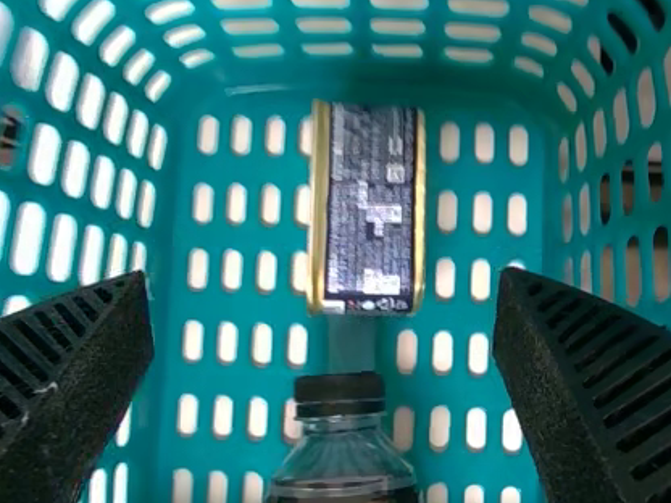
(1) Estimate the camera's range to the gold-edged rectangular can seen at (370, 208). A rough figure will do. Don't use digits.
Solution: two hundred sixty-eight millimetres
(2) Estimate the camera's range to the surface at (549, 353). A rough figure will do. Don't use digits.
Solution: one hundred two millimetres
(3) Estimate the camera's range to the surface at (41, 363). A rough figure will do. Don't use digits.
Solution: one hundred two millimetres
(4) Estimate the camera's range to the surface at (452, 62). A rough figure will do. Don't use digits.
Solution: three hundred nineteen millimetres
(5) Estimate the camera's range to the surface at (215, 242). A rough figure will do. Don't use digits.
Solution: three hundred forty millimetres
(6) Estimate the camera's range to the surface at (366, 199). A rough figure will do. Don't use digits.
Solution: two hundred sixty-nine millimetres
(7) Is it the case that the surface at (199, 192) is closer to the camera than the surface at (52, 221)?
Solution: no
(8) How far apart, point to point, are the surface at (41, 363) and the gold-edged rectangular can seen at (370, 208)? A rough figure will do. Don't use digits.
Solution: one hundred eighty-one millimetres
